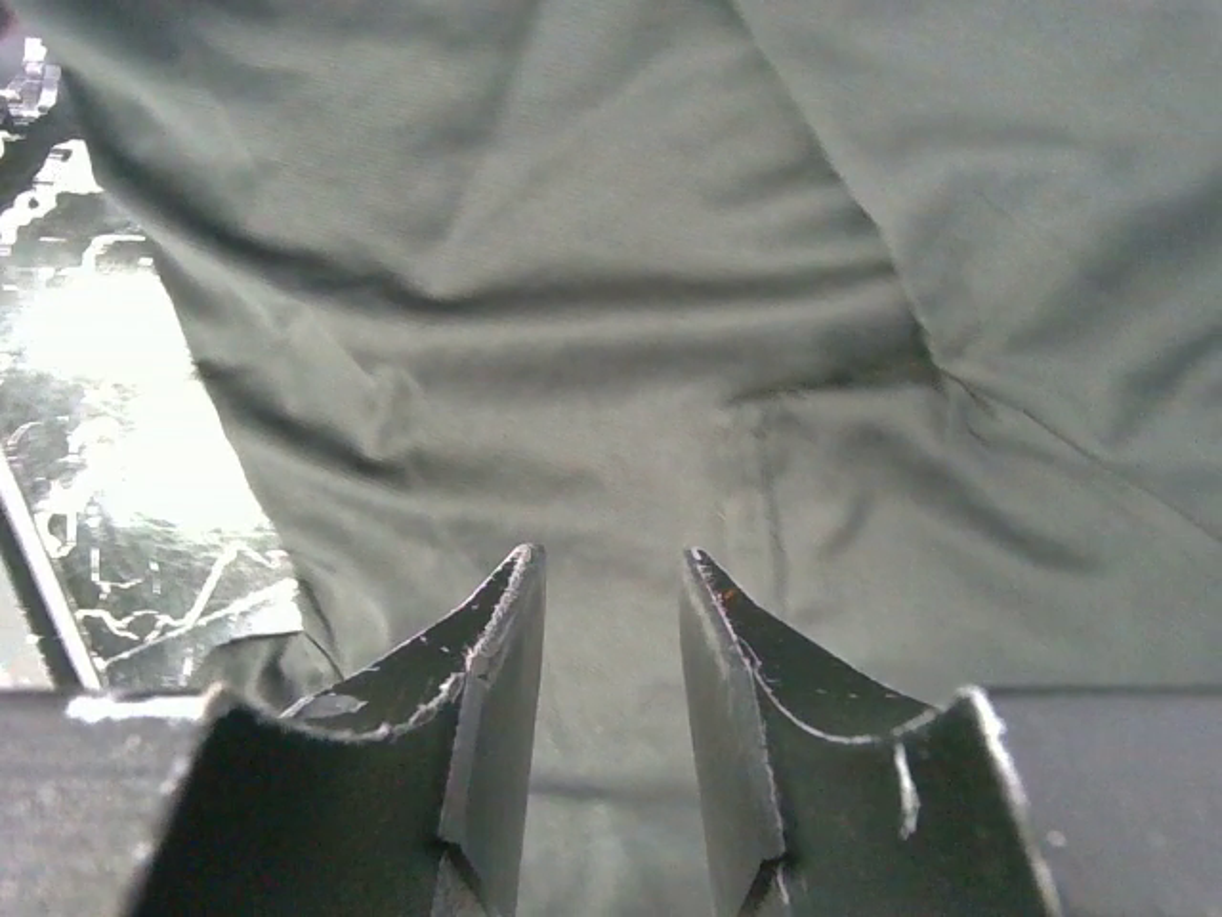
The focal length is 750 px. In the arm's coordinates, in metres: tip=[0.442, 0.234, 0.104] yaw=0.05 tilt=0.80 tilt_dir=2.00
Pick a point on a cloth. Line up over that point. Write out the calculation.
Cloth: at (829, 295)
Spot straight below the gripper: (720, 490)
Error right in the image ≈ 0.032 m
Error up in the image ≈ 0.058 m
Image right, in the arm's axes = (cos(yaw), sin(yaw)) = (cos(0.05), sin(0.05)) = (0.999, 0.050)
Image up, in the arm's axes = (-sin(yaw), cos(yaw)) = (-0.050, 0.999)
Move = error right × image right + error up × image up = 0.032 × (0.999, 0.050) + 0.058 × (-0.050, 0.999) = (0.029, 0.060) m
Goal = tip + move = (0.442, 0.234) + (0.029, 0.060) = (0.471, 0.294) m
Distance to move = √(0.029² + 0.060²) = 0.067 m
Lined up to begin with (within 0.02 m)? 0.067 ≥ 0.02, so no
